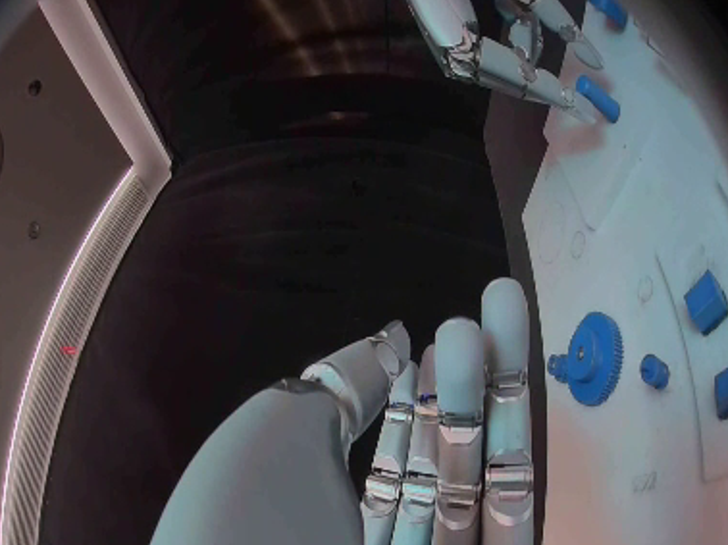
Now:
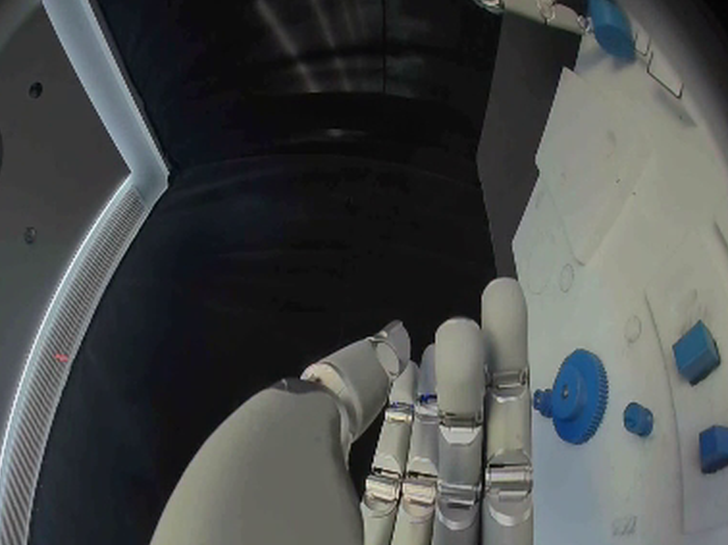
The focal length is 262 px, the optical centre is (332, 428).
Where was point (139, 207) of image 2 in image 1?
[143, 197]
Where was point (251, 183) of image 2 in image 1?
[255, 169]
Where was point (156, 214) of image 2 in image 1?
[160, 204]
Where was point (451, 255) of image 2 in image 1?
[459, 233]
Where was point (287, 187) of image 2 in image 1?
[292, 171]
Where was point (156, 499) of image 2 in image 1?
[168, 486]
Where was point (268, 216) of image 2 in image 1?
[274, 200]
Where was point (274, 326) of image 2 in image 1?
[283, 308]
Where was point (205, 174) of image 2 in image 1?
[208, 162]
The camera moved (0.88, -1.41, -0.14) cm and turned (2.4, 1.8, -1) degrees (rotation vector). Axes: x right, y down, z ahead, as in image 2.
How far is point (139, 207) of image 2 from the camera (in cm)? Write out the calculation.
In image 1: (143, 197)
Lens distortion: too large to triangulate
Estimated depth ~ 106.1 cm
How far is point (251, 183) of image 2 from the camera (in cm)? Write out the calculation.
In image 1: (255, 169)
Lens distortion: too large to triangulate
Estimated depth ~ 97.9 cm
